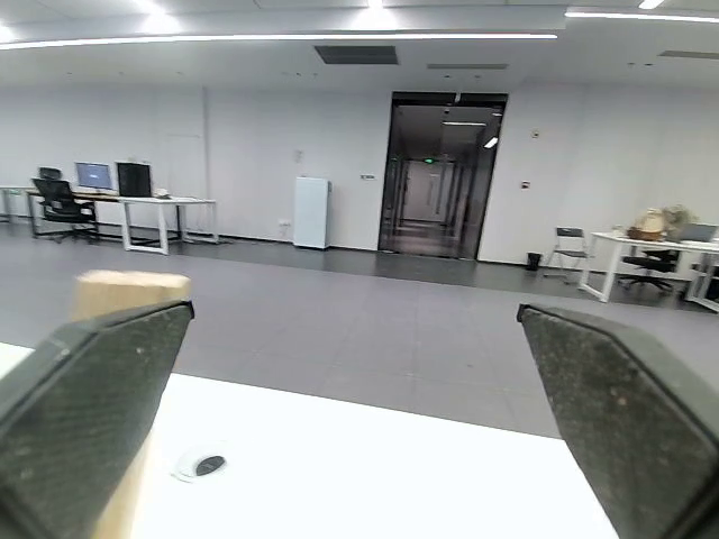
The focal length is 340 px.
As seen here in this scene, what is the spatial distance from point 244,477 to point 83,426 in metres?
0.327

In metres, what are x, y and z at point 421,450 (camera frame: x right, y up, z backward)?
(0.072, -0.182, -0.385)

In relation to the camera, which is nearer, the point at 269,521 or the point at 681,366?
the point at 681,366

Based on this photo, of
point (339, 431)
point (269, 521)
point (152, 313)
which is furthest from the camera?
point (339, 431)

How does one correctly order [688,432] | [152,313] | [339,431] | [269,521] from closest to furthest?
[688,432] → [152,313] → [269,521] → [339,431]

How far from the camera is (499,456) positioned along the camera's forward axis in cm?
38.6

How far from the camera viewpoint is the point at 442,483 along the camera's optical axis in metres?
0.343

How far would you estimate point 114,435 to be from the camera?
0.218ft

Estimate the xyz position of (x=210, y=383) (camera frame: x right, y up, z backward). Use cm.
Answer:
(-21.1, -13.5, -49.0)

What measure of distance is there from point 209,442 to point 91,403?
1.208 feet

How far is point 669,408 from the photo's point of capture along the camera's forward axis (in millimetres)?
51

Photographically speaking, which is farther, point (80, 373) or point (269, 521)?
point (269, 521)

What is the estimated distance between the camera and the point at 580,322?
0.073 metres

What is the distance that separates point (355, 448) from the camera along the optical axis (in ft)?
1.251

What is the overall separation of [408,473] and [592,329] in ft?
1.106

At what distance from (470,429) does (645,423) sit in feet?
1.360

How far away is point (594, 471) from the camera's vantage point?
0.069m

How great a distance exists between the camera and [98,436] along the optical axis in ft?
0.202

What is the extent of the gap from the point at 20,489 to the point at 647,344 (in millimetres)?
103

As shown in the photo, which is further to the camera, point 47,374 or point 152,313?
point 152,313

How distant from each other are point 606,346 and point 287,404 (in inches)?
17.15

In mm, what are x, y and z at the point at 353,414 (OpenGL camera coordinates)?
(-6, -162, -440)

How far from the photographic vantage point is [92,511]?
0.061 m
